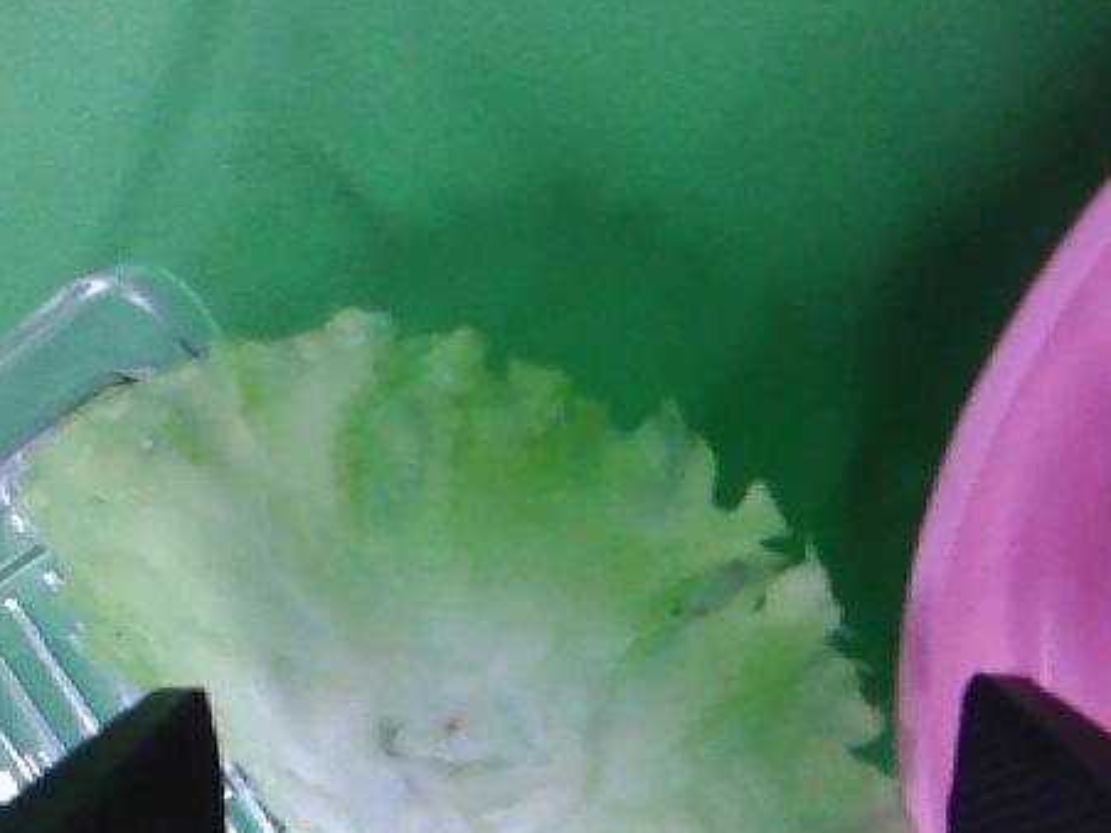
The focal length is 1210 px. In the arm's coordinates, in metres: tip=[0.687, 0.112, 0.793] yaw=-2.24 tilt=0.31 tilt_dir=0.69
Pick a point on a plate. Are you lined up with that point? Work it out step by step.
Plate: pixel (1040, 528)
Where the gripper would land: (605, 724)
Offset right in the image ≈ 0.043 m
Offset up in the image ≈ 0.017 m
Image right, in the arm's axes = (cos(yaw), sin(yaw)) = (cos(-2.24), sin(-2.24)) = (-0.620, -0.784)
Image up, in the arm's axes = (-sin(yaw), cos(yaw)) = (0.784, -0.620)
Move = offset right × image right + offset up × image up = 0.043 × (-0.620, -0.784) + 0.017 × (0.784, -0.620) = (-0.013, -0.044) m
New position = tip + move = (0.687, 0.112) + (-0.013, -0.044) = (0.674, 0.068) m
Distance to move = √((-0.013)² + (-0.044)²) = 0.046 m
Lined up (within 0.02 m)? 0.046 ≥ 0.02, so no
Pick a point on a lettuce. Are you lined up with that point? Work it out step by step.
Lettuce: pixel (516, 723)
Where the gripper would land: (605, 724)
Offset right in the image ≈ -0.009 m
Offset up in the image ≈ -0.001 m
Image right, in the arm's axes = (cos(yaw), sin(yaw)) = (cos(-2.24), sin(-2.24)) = (-0.620, -0.784)
Image up, in the arm's axes = (-sin(yaw), cos(yaw)) = (0.784, -0.620)
Move = offset right × image right + offset up × image up = -0.009 × (-0.620, -0.784) + (-0.001) × (0.784, -0.620) = (0.005, 0.008) m
New position = tip + move = (0.687, 0.112) + (0.005, 0.008) = (0.692, 0.120) m
Distance to move = √(0.005² + 0.008²) = 0.009 m
Lined up (within 0.02 m)? 0.009 < 0.02, so yes
